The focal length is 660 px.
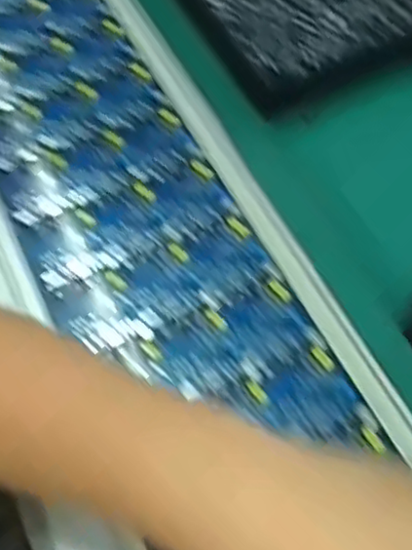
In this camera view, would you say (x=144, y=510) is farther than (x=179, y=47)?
No

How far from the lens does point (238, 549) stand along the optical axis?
233mm

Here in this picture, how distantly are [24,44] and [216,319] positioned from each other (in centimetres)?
24.9

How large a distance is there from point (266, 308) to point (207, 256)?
4.7cm

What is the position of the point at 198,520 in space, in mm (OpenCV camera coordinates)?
(-3, 85, 237)

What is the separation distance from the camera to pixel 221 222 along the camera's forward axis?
41.3 cm

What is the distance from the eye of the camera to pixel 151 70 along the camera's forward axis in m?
0.462

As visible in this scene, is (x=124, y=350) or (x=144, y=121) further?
(x=144, y=121)

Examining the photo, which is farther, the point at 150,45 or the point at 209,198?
the point at 150,45

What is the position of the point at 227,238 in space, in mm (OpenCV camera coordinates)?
(13, -23, 411)

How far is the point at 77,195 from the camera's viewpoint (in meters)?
0.424

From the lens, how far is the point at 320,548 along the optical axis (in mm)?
231

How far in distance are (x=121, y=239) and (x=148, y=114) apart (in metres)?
0.096

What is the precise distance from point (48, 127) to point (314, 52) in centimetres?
19.1

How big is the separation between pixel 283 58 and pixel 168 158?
0.358 feet

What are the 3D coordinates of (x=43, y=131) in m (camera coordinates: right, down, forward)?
(-0.111, -0.098, 0.440)

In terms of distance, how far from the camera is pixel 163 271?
1.322 ft

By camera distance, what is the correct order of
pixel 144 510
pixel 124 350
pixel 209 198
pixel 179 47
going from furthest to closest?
1. pixel 179 47
2. pixel 209 198
3. pixel 124 350
4. pixel 144 510

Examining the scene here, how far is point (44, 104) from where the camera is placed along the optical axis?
44.7cm

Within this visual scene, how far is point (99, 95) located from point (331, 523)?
32.3 centimetres

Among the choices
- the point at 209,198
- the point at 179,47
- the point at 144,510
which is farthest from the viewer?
the point at 179,47

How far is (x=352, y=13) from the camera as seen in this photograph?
459 mm

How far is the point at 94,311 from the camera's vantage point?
1.276 feet
